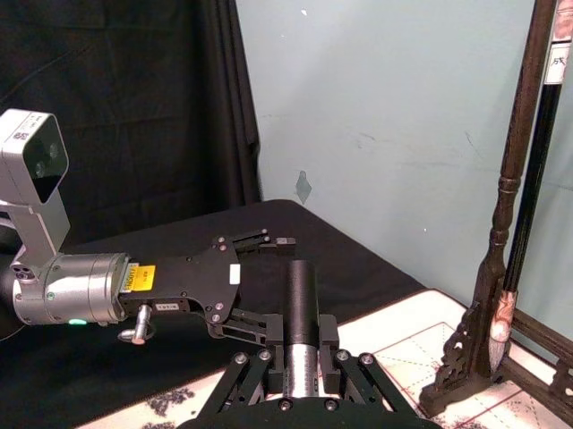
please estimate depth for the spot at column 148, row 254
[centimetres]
60.1
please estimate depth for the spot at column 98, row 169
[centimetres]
74.4
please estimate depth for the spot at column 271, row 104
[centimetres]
75.6
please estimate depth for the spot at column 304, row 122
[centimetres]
65.7
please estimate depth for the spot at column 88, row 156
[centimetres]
72.7
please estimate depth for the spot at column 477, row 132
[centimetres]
36.7
